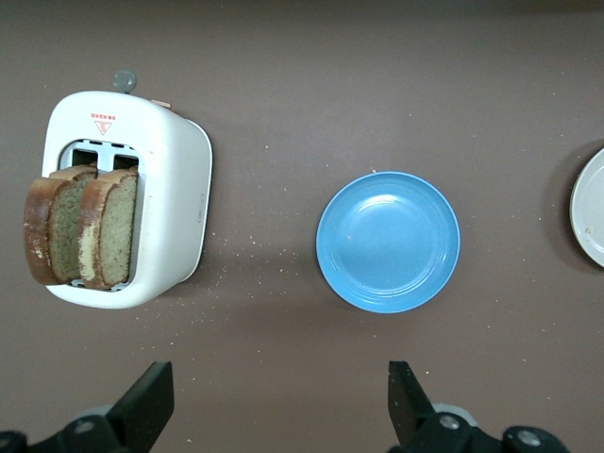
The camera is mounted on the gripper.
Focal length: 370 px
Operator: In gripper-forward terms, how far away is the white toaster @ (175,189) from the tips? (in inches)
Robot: 8.9 inches.
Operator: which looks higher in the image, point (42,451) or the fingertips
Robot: The fingertips.
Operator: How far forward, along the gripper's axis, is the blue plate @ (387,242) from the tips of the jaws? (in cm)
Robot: 36.2 centimeters.
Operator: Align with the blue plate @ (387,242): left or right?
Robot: Right.
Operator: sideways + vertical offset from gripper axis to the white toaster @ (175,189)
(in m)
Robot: Left by 0.126 meters, up by 0.086 meters.
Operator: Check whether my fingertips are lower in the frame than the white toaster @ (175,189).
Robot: Yes.
